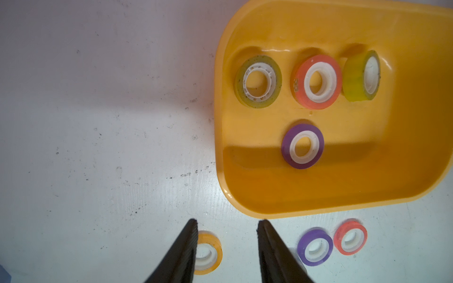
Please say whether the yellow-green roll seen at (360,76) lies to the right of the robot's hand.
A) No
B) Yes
B) Yes
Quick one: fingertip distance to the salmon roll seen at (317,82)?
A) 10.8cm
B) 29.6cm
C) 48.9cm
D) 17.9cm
D) 17.9cm
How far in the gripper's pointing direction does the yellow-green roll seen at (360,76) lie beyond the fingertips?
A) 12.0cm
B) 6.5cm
A) 12.0cm
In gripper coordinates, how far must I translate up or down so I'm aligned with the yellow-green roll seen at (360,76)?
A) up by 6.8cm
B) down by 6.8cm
A) up by 6.8cm
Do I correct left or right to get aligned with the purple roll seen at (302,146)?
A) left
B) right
B) right
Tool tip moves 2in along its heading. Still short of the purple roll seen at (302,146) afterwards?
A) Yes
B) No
A) Yes
